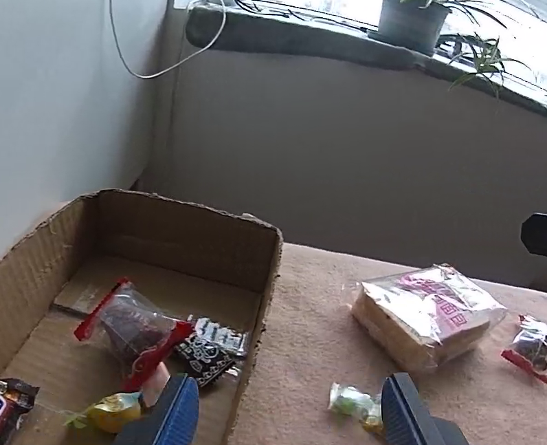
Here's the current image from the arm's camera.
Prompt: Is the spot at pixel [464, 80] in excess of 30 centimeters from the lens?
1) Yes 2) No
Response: 1

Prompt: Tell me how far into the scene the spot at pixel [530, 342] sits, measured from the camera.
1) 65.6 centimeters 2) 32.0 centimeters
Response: 2

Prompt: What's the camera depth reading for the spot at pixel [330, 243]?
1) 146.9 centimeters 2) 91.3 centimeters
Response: 2

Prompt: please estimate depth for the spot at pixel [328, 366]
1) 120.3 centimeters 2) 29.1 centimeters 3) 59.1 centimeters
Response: 2

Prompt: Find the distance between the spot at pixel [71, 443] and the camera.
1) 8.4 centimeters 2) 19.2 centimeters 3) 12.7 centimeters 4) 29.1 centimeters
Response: 2

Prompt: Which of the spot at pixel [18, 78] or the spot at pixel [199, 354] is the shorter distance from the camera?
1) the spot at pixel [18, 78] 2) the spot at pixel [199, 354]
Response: 2

